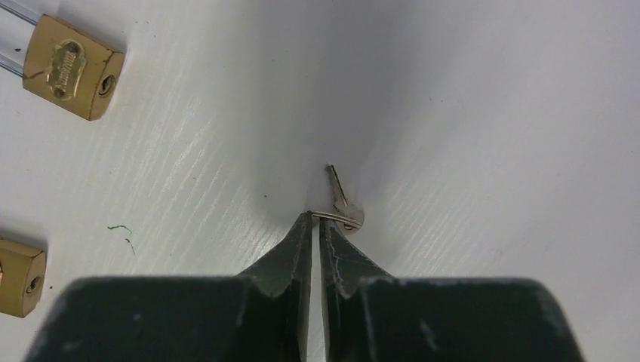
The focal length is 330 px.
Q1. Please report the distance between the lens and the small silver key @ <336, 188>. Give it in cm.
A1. Somewhere near 15 centimeters.

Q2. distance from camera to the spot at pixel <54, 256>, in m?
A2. 0.16 meters or so.

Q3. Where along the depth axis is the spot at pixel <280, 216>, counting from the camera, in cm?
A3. Roughly 15 centimeters from the viewpoint.

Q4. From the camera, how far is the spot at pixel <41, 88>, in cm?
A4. About 12 centimeters from the camera.

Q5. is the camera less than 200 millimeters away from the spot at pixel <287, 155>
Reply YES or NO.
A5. YES

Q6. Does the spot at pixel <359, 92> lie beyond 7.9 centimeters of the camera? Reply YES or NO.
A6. YES

